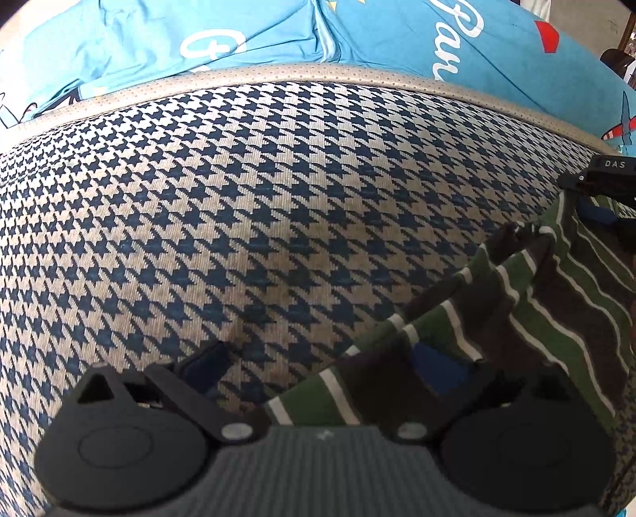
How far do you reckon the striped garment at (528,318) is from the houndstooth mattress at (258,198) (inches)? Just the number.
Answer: 7.8
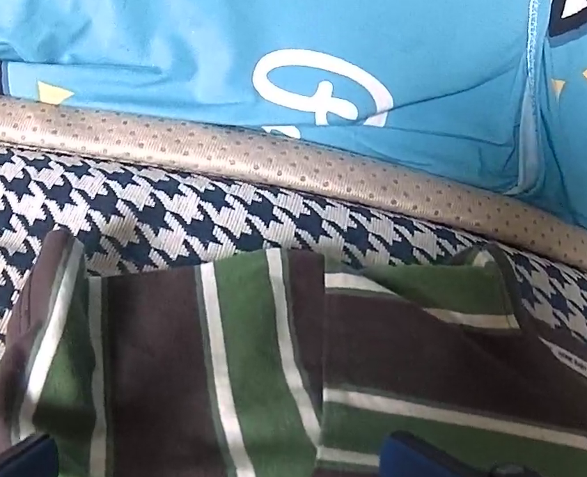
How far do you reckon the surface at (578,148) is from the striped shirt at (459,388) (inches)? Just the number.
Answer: 7.2
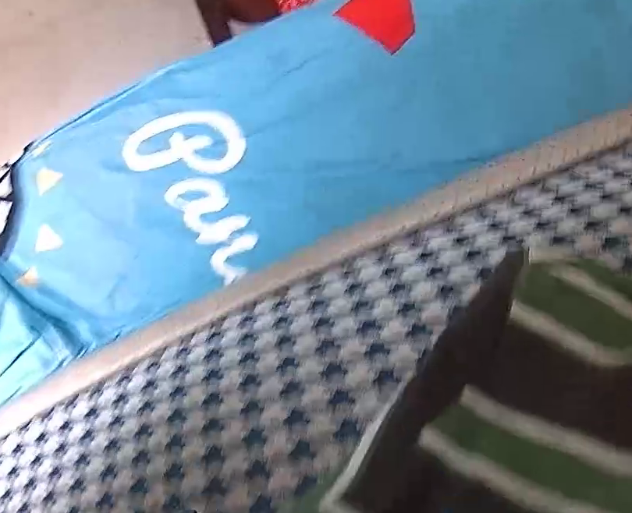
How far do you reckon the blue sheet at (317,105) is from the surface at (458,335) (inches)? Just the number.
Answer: 8.7
